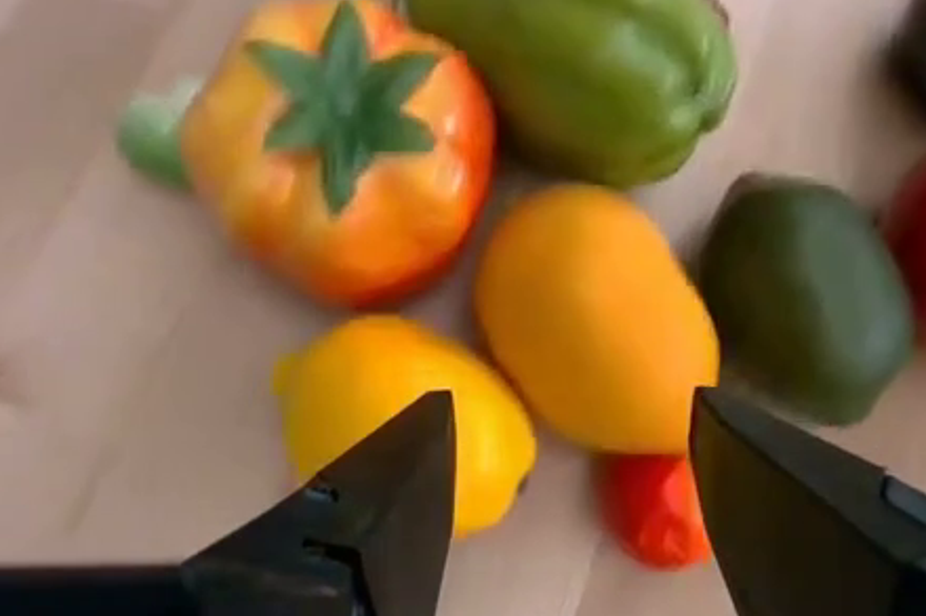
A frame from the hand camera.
Operator: For someone standing opposite the camera and facing it, is the orange pepper near (337, 144) to their right or left of the green pepper near (573, 49)?
Robot: right
Operator: After turning the printed photo 180 degrees, which side of the orange fruit near (592, 316) is the green fruit near (807, 297) on, left or right?
Robot: left
Operator: Reading the picture like a line of English text, which of the orange fruit near (592, 316) or the green fruit near (807, 297) would you reach first?
Robot: the orange fruit
Operator: If a spotlight sweeping sideways lit the green pepper near (573, 49) first and then the orange pepper near (337, 144), which way was it moving, left or right?
Robot: left
